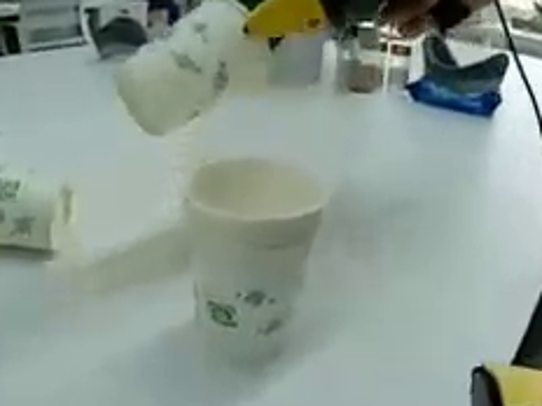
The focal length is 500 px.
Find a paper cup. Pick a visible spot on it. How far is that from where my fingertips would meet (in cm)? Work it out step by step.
Where the fingertips would meet: pixel (192, 338), depth ≈ 12.4 cm
Paper cup: pixel (246, 311), depth ≈ 24.1 cm
Forward = object depth - fingertip depth = 24.1 - 12.4 = 11.7 cm
Right of the fingertips ≈ 2.5 cm
Down from the fingertips ≈ 3.3 cm
Total distance = sqrt(forward^2 + right^2 + down^2) = sqrt(11.7^2 + 2.5^2 + 3.3^2) = 12.4 cm
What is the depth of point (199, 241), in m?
0.237
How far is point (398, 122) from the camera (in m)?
0.699
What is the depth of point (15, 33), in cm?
297.7
